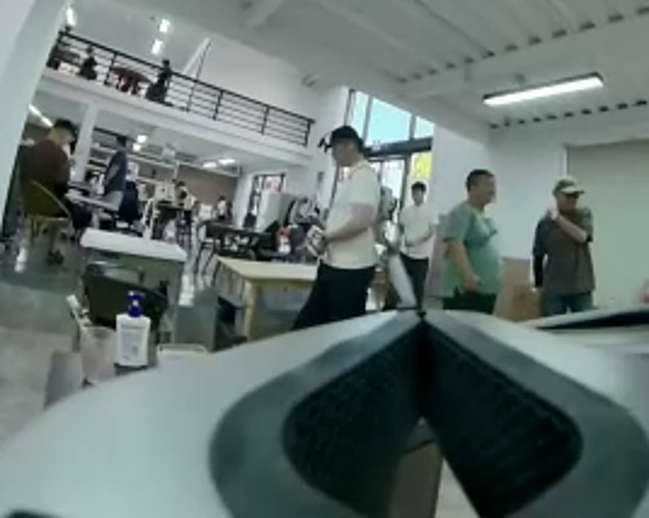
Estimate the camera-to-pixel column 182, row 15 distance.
7.4 ft
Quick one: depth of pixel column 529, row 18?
5.8 ft
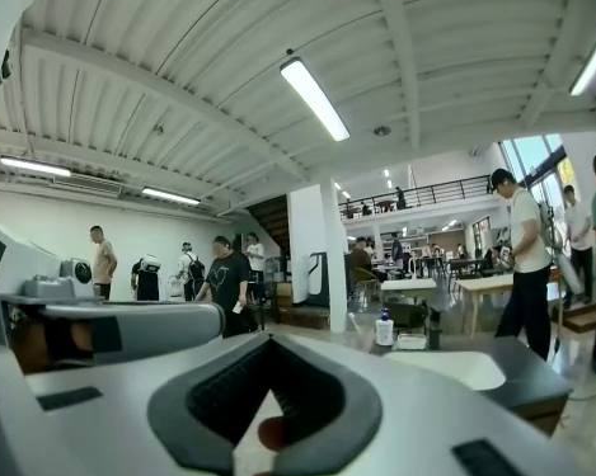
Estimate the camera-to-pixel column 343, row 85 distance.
5.0 ft
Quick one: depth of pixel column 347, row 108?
6.0 ft
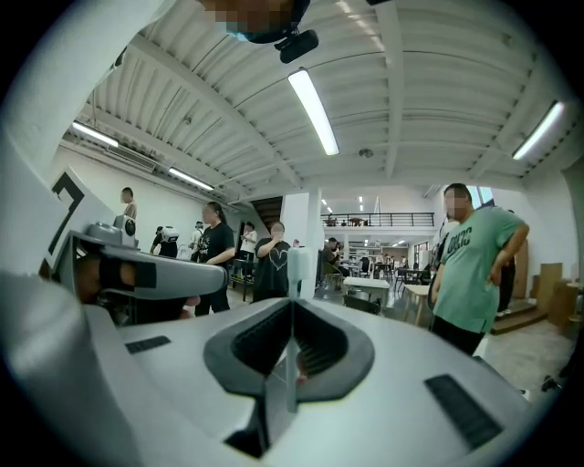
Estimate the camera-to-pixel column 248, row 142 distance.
5.1 ft
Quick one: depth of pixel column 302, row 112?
3.9 ft
